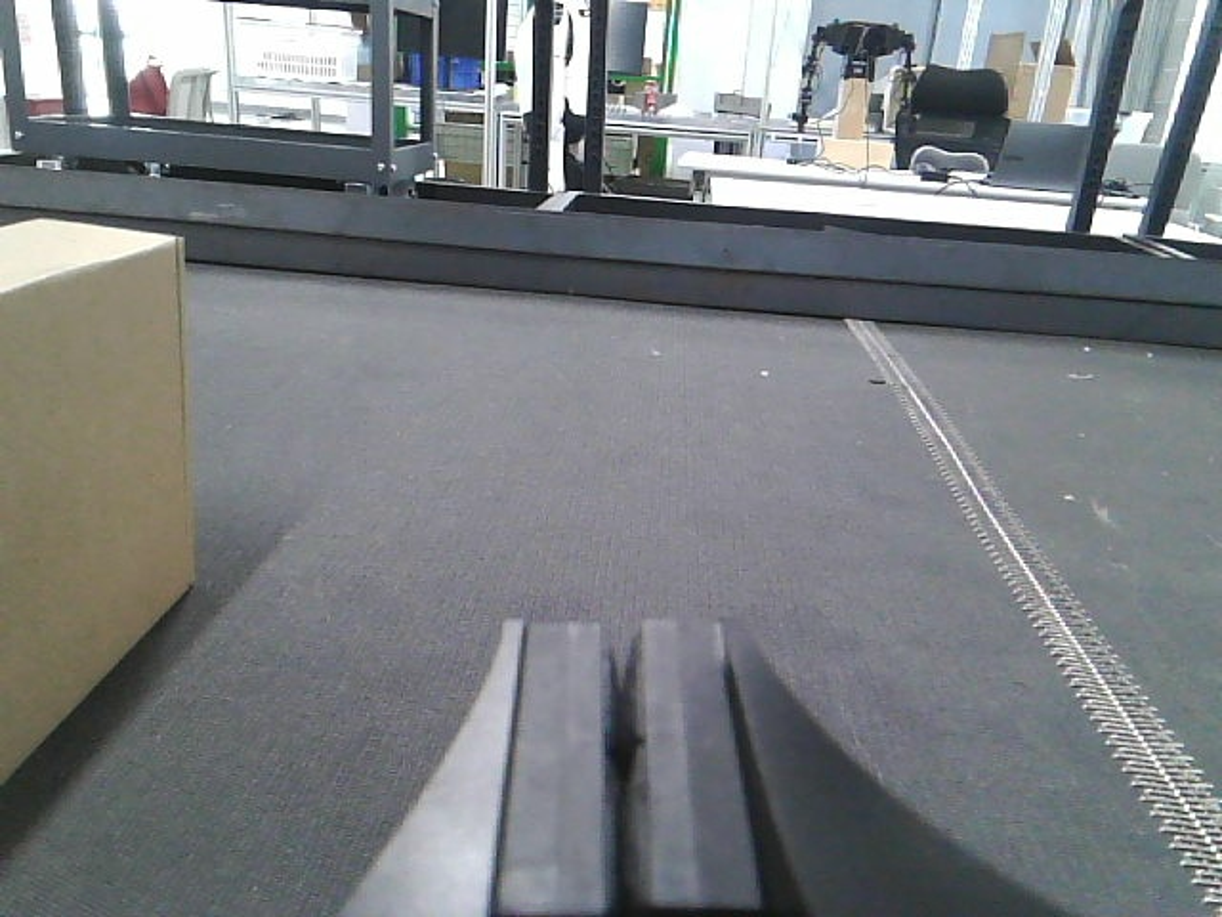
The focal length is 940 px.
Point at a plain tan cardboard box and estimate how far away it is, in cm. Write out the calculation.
Pixel: (96, 472)
Edges: (97, 228), (97, 682)
Size in pixels = 682 - 228 = 454 px
Actual size ≈ 16.7 cm
Distance from the camera = focal length × actual size / size in pixels = 940 × 16.7 / 454 = 34.6 cm
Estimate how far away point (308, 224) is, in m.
0.951
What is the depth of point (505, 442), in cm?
59.2
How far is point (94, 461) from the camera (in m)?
0.328
